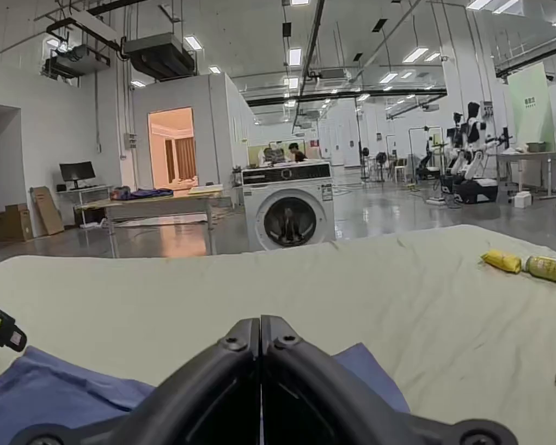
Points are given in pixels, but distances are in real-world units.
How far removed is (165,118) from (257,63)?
3483 millimetres

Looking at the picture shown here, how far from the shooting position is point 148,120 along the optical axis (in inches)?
260.27

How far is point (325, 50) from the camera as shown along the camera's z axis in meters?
8.395

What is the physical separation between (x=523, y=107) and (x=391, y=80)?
482.0cm

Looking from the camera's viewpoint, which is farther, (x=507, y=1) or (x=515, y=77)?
(x=507, y=1)

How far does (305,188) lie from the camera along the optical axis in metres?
2.003

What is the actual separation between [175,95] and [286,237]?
585.9cm

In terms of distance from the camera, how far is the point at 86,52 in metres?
4.634

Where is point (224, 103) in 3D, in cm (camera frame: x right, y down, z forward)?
(-121.1, -269.7, 660.3)

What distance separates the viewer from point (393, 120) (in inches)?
313.92

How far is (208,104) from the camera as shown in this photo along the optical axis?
21.621 ft

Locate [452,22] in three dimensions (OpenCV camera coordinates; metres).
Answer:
(4.169, -4.501, 5.430)

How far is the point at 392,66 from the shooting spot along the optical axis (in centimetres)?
780.1

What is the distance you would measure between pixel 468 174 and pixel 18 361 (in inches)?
204.71

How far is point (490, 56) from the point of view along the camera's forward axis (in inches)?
214.54

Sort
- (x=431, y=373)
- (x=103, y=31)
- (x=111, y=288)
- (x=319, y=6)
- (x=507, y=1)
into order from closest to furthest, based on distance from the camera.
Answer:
(x=431, y=373) → (x=111, y=288) → (x=103, y=31) → (x=319, y=6) → (x=507, y=1)

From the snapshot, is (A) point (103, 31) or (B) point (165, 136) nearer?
(A) point (103, 31)

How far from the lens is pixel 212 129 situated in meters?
6.681

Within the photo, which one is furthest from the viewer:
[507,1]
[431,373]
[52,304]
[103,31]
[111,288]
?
[507,1]

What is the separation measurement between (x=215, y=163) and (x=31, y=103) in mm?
4149

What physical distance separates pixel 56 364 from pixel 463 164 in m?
5.563

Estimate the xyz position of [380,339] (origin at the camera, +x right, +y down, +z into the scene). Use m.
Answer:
(0.173, 0.201, 0.488)

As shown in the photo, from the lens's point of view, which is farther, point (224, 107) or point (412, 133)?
point (412, 133)
